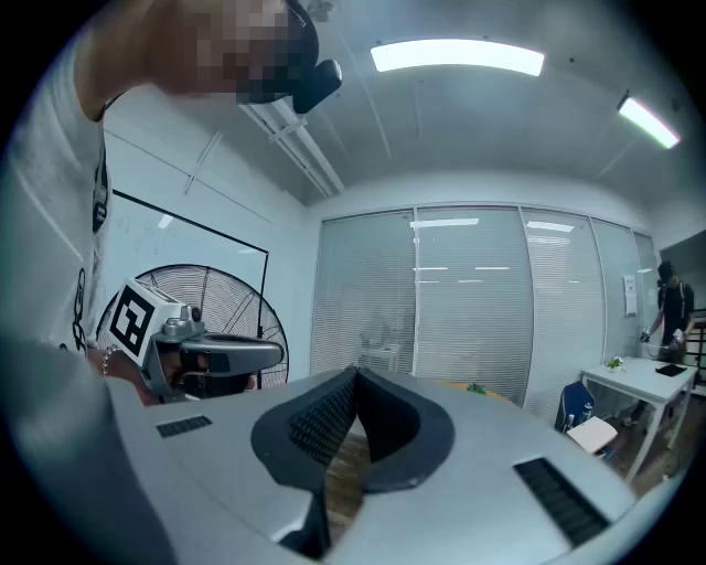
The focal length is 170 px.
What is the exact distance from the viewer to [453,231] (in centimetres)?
155.6

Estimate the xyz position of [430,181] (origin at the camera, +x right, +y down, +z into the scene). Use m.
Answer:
(0.913, -1.234, 1.752)

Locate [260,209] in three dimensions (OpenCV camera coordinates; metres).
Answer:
(-1.088, -0.843, 1.670)

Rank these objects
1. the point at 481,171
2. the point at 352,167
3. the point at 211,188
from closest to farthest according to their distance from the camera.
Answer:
1. the point at 211,188
2. the point at 481,171
3. the point at 352,167

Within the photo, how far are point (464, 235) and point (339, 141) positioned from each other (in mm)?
2061

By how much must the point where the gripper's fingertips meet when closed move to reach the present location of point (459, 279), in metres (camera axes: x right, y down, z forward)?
(1.003, -0.081, 1.347)

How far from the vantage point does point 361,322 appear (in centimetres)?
171.4

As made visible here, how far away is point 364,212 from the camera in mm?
1933

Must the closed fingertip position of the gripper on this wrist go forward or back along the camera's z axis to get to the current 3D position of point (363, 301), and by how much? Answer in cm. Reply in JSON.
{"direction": "forward", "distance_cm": 164.5}

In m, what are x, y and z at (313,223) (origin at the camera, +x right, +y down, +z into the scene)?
(-0.578, -0.816, 2.187)

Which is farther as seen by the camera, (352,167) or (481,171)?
(352,167)

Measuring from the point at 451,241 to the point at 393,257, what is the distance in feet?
2.081

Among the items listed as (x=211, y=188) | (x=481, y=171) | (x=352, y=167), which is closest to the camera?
(x=211, y=188)

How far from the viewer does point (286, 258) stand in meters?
1.982

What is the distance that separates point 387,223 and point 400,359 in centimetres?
145.7

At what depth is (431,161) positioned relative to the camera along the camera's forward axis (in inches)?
70.90

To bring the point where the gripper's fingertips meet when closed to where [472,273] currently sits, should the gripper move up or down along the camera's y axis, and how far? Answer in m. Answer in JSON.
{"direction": "up", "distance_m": 0.145}

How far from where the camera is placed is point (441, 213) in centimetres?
163.4

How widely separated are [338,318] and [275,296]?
758mm

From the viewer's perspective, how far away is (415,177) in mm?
1828

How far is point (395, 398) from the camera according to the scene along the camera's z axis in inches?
2.56

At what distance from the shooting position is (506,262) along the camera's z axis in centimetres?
130.9

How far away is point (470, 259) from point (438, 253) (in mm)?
326

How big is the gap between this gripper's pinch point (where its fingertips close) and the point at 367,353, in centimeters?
166.0

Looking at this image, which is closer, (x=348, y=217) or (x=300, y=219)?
(x=348, y=217)

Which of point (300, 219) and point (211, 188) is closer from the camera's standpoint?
point (211, 188)

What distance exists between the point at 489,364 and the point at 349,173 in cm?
284.8
